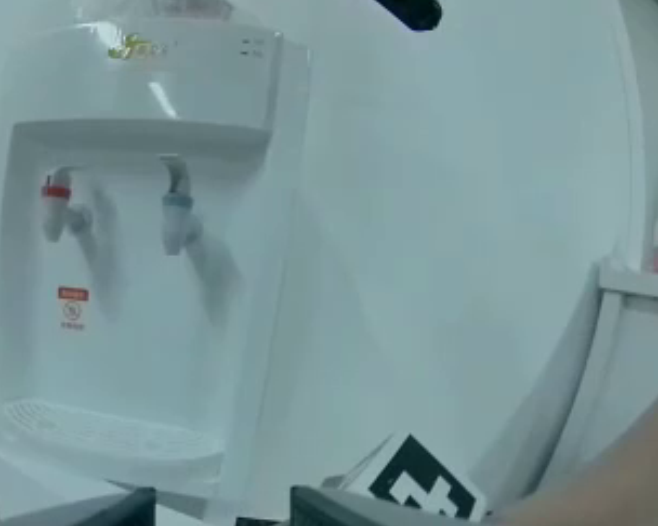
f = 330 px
> Would you say pixel 358,234 sits under 30 cm away from the camera?
[1] No
[2] Yes
[1]
> farther from camera: pixel 405,263 or pixel 237,297?
[1] pixel 237,297
[2] pixel 405,263
[2]
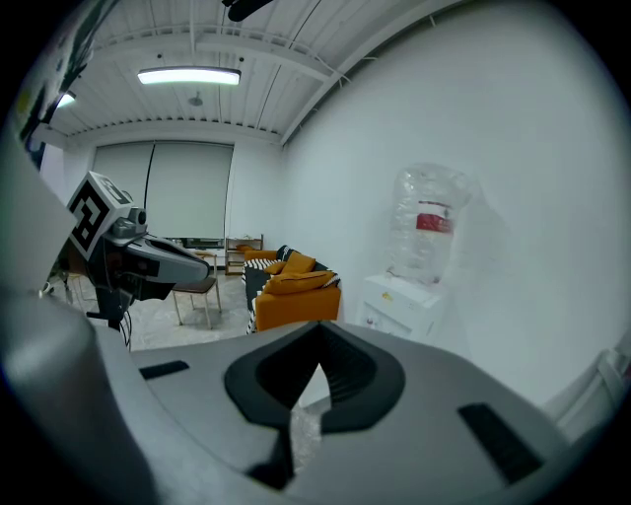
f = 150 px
> Would you say pixel 379,257 sits under 50 cm away from the camera?
[1] No
[2] Yes
[1]
> farther from camera: pixel 350,278 or pixel 181,205?
[1] pixel 350,278
[2] pixel 181,205
[2]
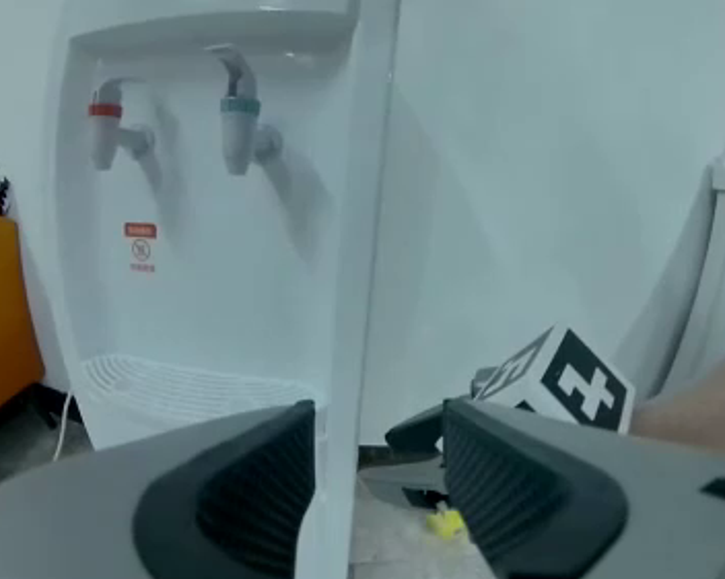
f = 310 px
> Would you say pixel 540,326 sits under 100 cm away from the camera?
[1] Yes
[2] No
[1]
> farther from camera: pixel 145,3 or pixel 126,143?
[1] pixel 126,143
[2] pixel 145,3
[1]
